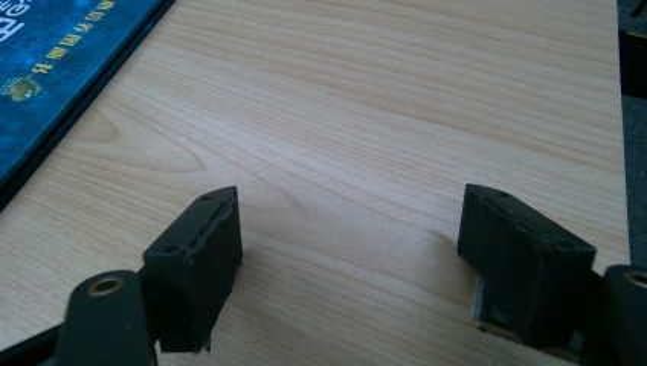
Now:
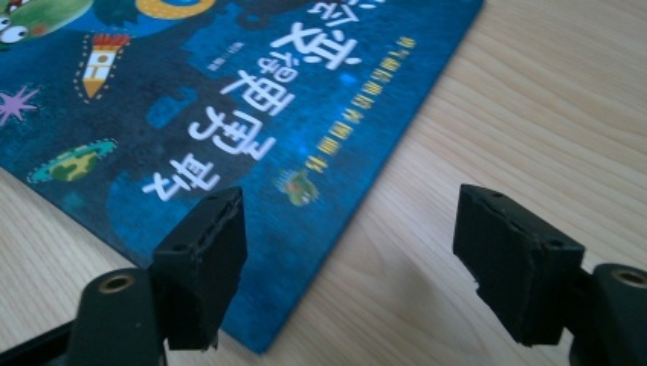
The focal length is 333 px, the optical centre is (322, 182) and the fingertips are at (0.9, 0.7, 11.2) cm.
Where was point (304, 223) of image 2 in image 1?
[24, 112]
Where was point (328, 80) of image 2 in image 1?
[62, 7]
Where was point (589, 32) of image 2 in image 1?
out of view
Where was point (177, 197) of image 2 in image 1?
out of view
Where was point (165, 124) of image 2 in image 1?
out of view
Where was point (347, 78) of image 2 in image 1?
[81, 2]
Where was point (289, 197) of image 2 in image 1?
[10, 96]
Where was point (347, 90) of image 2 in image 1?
[80, 11]
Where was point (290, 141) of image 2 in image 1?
[17, 56]
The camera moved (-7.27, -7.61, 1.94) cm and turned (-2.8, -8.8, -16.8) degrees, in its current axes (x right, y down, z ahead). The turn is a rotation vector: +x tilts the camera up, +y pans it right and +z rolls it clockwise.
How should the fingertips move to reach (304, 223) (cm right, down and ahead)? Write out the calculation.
Same point in image 1: (24, 112)
Lens distortion: small
Without the rotation = (24, 112) rotated by (2.8, 8.8, 16.8) degrees = (132, 35)
Disparity in y = 35 - 223 = -188 px
Pixels from centre = 35 - 182 = -147 px
Depth = (focal length * move down - pixels from centre * move ahead) / disparity = (333 * (-7.61) - (-147) * 1.94) / (-188) = (-2534.13 - (-285.18)) / (-188) = -2248.95 / (-188) = 12.0 cm
Right of the camera = (x - centre x) * depth / focal length = (304 - 322) * 12.0 / 333 = -0.6 cm
Down from the camera = (y - centre y) * depth / focal length = (223 - 182) * 12.0 / 333 = 1.5 cm
From the fingertips = (right, down, depth) - fingertips = (-0.6, 1.5, 12.0) - (0.9, 0.7, 11.2) = (-1.5, 0.8, 0.8) cm
Would closing now pinch that exact spot? yes
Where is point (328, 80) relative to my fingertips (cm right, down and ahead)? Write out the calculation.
Same point in image 1: (62, 7)
Lens distortion: small
Without the rotation = (62, 7) rotated by (2.8, 8.8, 16.8) degrees = (187, -55)
Disparity in x = 187 - 328 = -141 px
Pixels from centre = 187 - 322 = -135 px
Depth = (focal length * move right - pixels from centre * move ahead) / disparity = (333 * (-7.27) - (-135) * 1.94) / (-141) = (-2420.91 - (-261.9)) / (-141) = -2159.01 / (-141) = 15.3 cm
Right of the camera = (x - centre x) * depth / focal length = (328 - 322) * 15.3 / 333 = 0.3 cm
Down from the camera = (y - centre y) * depth / focal length = (80 - 182) * 15.3 / 333 = -4.7 cm
From the fingertips = (right, down, depth) - fingertips = (0.3, -4.7, 15.3) - (0.9, 0.7, 11.2) = (-0.6, -5.4, 4.1) cm
Would closing now pinch that exact spot? no
